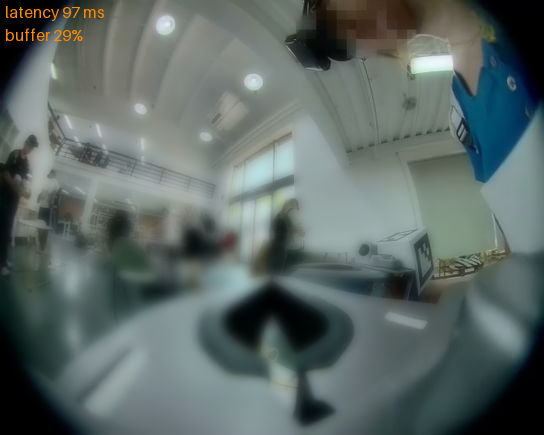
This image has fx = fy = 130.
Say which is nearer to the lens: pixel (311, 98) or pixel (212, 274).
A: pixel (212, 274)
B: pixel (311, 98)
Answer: B: pixel (311, 98)
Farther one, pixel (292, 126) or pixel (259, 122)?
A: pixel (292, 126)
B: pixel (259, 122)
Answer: B: pixel (259, 122)
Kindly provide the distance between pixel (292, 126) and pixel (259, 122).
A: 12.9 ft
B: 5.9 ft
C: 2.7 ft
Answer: B: 5.9 ft
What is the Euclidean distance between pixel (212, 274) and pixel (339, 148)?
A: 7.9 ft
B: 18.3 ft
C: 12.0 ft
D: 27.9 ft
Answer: C: 12.0 ft
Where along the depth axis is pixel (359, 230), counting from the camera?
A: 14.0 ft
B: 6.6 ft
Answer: B: 6.6 ft
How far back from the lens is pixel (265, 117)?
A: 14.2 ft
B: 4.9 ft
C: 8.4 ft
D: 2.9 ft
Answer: A: 14.2 ft
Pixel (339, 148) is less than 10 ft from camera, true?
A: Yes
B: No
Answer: A: Yes
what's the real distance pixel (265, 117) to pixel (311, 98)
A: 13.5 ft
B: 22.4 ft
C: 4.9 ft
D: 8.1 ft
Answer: A: 13.5 ft
